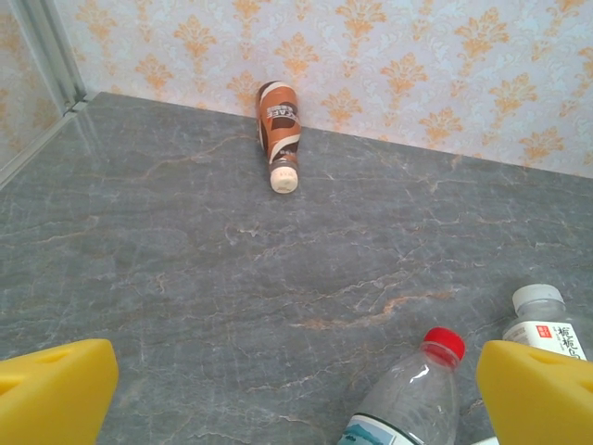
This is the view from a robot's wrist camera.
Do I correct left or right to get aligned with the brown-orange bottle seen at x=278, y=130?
left
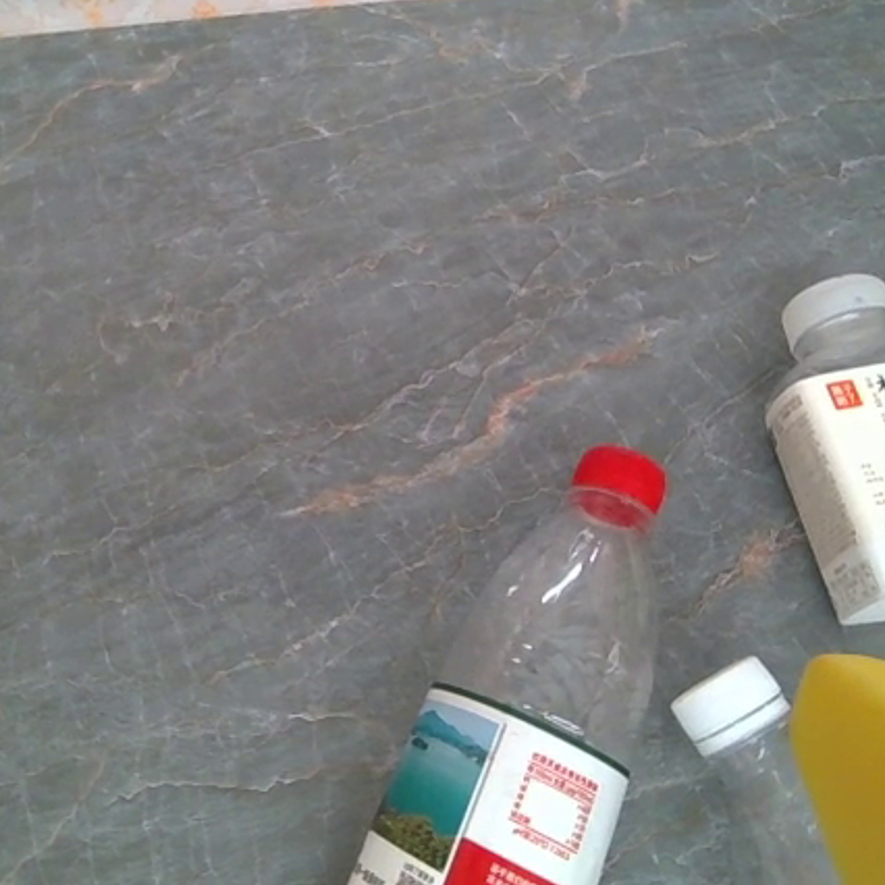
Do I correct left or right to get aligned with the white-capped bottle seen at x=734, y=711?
right
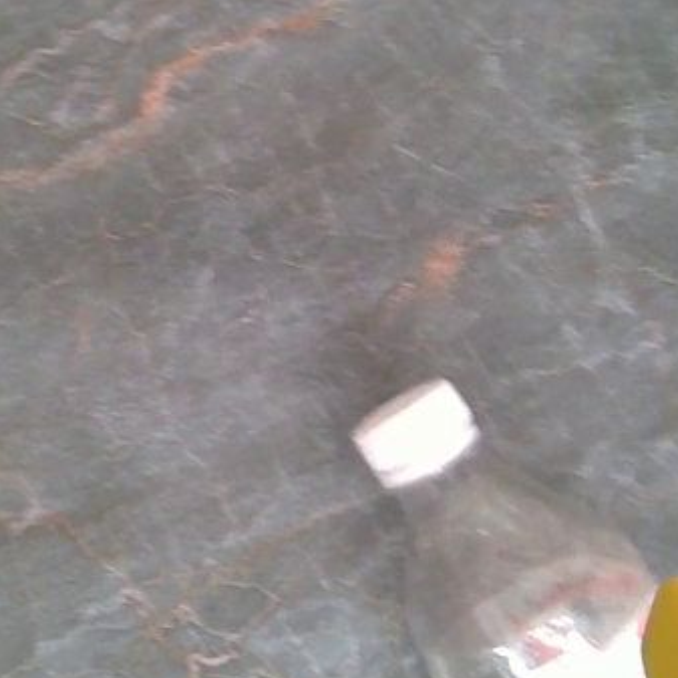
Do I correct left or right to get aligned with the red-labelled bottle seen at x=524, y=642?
right
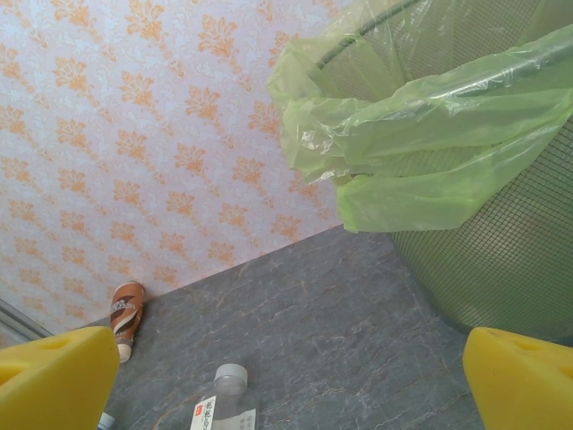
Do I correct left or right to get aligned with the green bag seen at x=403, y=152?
right
